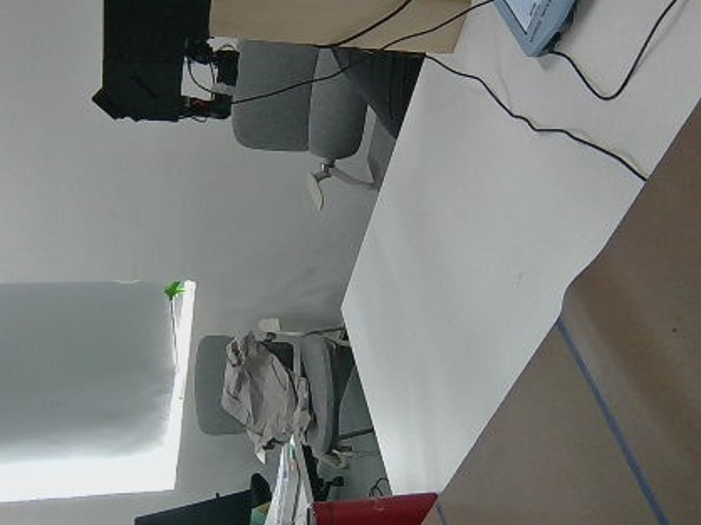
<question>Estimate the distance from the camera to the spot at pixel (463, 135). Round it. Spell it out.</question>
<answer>Forty-nine inches</answer>
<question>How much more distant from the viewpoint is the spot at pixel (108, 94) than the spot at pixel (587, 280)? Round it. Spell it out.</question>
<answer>Seventeen inches</answer>
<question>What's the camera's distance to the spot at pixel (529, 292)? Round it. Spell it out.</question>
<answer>Forty-two inches</answer>
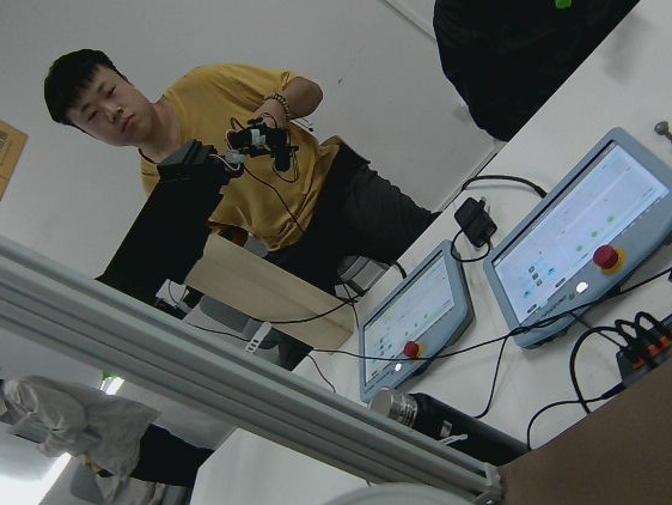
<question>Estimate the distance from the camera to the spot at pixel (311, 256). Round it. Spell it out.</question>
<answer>Sixty-four inches</answer>
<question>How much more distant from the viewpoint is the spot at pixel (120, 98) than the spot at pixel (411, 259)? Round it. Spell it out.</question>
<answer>Seven inches</answer>
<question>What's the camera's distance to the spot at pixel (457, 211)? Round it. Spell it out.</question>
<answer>Forty-four inches</answer>
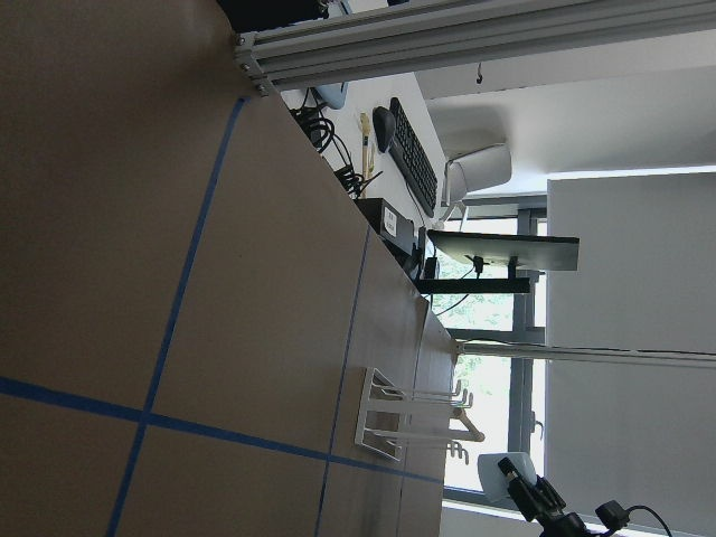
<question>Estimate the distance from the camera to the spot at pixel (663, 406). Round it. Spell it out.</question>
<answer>Ninety-four inches</answer>
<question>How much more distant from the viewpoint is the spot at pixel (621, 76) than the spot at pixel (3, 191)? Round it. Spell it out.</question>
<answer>Seventy inches</answer>
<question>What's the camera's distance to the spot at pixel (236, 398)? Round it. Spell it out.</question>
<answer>Twenty-two inches</answer>
